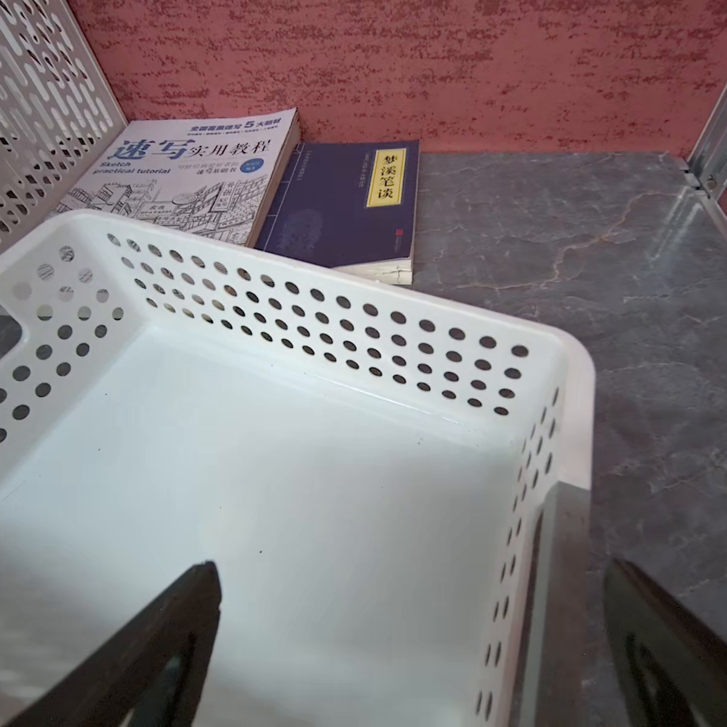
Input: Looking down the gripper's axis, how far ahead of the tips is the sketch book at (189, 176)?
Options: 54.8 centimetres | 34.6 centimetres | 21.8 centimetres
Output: 34.6 centimetres
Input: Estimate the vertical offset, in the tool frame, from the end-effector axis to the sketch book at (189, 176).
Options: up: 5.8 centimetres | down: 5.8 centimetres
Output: up: 5.8 centimetres
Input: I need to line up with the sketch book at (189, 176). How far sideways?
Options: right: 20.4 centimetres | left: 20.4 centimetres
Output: left: 20.4 centimetres
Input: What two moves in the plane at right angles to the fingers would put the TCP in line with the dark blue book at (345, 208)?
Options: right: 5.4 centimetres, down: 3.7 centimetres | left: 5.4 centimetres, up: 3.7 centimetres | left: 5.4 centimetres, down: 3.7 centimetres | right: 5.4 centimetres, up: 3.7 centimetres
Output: left: 5.4 centimetres, up: 3.7 centimetres
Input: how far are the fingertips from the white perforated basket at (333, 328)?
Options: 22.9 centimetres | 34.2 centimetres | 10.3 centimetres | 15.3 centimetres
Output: 15.3 centimetres
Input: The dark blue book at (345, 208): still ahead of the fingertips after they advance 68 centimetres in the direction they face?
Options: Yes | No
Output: No
